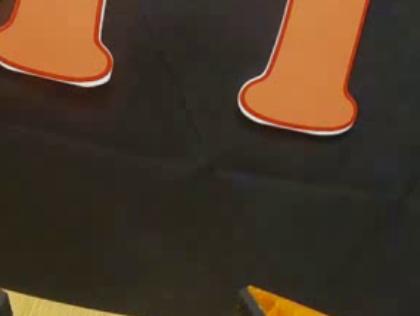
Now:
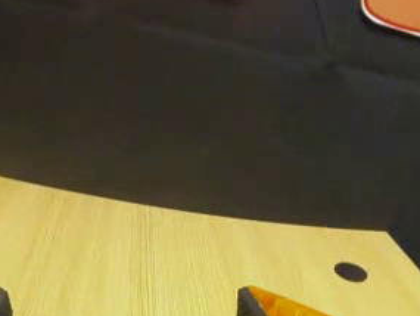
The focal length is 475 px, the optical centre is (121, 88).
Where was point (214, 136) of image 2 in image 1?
[85, 235]
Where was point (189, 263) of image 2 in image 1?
out of view
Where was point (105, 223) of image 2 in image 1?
out of view
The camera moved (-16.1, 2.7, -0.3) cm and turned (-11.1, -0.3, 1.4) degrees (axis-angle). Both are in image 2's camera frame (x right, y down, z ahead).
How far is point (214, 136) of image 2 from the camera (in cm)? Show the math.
In image 1: (85, 235)
Lens distortion: too large to triangulate
Depth ≈ 61.1 cm
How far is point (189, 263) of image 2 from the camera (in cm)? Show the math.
In image 1: out of view, so can't triangulate
Depth ≈ 54.8 cm
